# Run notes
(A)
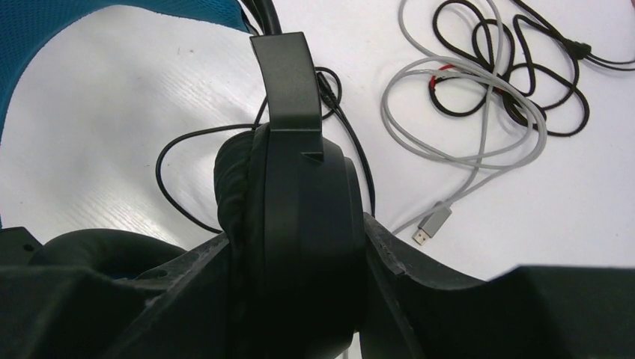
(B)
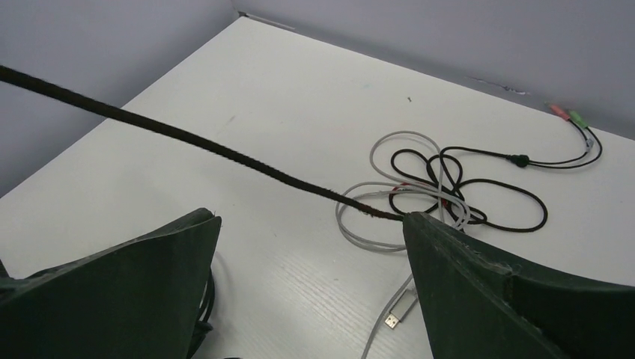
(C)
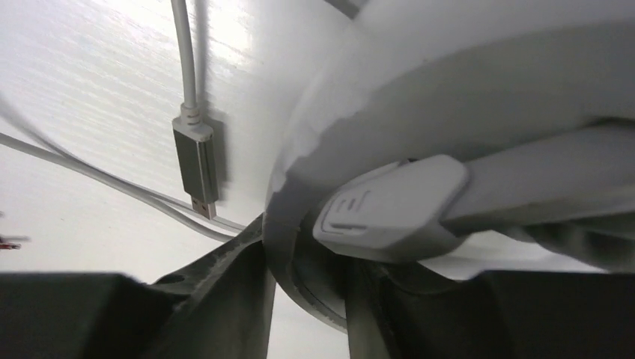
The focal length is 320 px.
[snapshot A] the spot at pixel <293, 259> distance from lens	93 mm.
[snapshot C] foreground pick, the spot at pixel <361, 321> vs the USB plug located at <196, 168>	The spot at pixel <361, 321>.
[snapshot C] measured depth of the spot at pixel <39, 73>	118 mm.
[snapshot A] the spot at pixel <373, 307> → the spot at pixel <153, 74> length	290 mm.
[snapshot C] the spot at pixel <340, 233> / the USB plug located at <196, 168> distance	77 mm.
